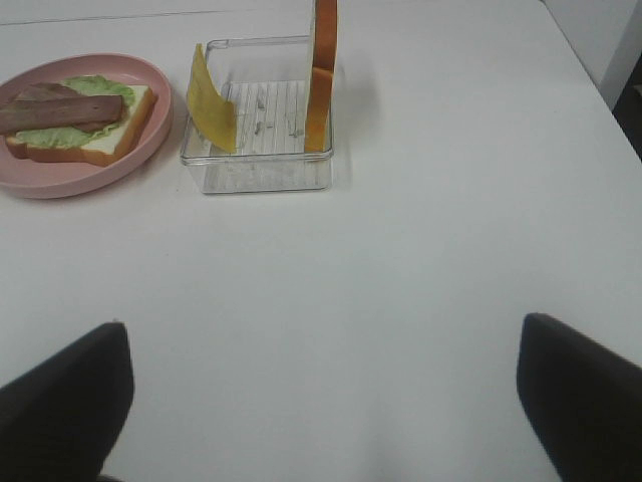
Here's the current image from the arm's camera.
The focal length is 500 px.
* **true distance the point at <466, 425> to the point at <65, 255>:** 0.343 meters
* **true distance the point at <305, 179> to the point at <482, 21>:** 0.341 meters
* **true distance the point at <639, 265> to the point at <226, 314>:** 0.318 meters
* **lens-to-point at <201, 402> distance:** 0.341 meters
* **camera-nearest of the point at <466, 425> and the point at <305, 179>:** the point at <466, 425>
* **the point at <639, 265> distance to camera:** 0.388 meters
